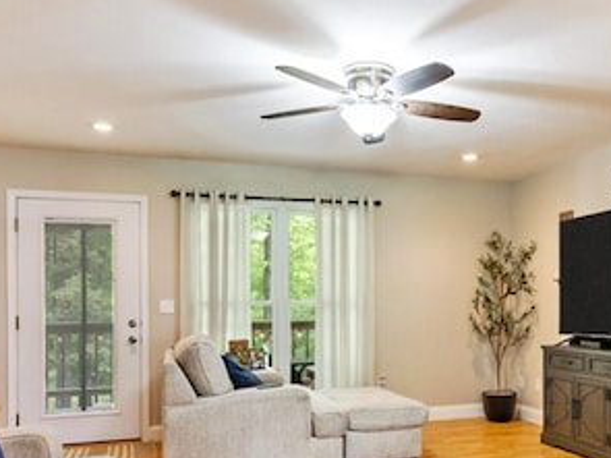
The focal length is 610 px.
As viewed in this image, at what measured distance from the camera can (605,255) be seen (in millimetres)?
4378

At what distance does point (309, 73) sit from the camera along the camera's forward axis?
3277 millimetres

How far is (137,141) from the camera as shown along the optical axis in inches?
209

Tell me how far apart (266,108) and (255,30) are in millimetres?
1216

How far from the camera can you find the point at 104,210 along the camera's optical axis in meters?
5.68

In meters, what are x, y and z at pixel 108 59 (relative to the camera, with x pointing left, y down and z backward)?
(0.99, -0.87, -3.59)

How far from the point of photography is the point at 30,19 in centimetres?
319

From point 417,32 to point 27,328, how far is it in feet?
13.6

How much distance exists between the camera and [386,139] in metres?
4.94

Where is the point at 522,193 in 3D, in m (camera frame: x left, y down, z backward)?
(-2.28, -0.37, -6.18)

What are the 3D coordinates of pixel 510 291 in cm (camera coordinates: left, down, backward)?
(-214, 64, -606)

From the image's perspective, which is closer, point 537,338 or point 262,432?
point 262,432

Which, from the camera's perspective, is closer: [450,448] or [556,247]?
[450,448]

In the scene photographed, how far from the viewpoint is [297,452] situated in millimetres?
4006

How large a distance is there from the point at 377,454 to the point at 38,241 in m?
3.37

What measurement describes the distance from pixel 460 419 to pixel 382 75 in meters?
3.91

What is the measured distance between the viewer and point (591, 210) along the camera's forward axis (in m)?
5.02

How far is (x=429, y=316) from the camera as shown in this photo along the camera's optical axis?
6072mm

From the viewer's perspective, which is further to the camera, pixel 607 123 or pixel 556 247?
pixel 556 247

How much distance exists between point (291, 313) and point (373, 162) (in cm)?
161

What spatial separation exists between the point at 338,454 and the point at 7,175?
3604 mm
